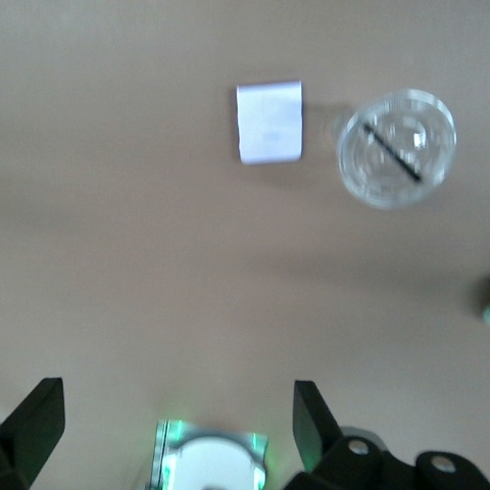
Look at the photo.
Prompt: How far must I translate sideways so my jaws align with the black straw near (x=368, y=128)?
Response: 5.9 in right

Prompt: Compute the depth of the black straw near (x=368, y=128) in camera coordinates.
Response: 13.3 in

Prompt: Vertical offset of the black straw near (x=368, y=128) w.r.t. gripper axis, gripper frame.
Response: 5.5 in up

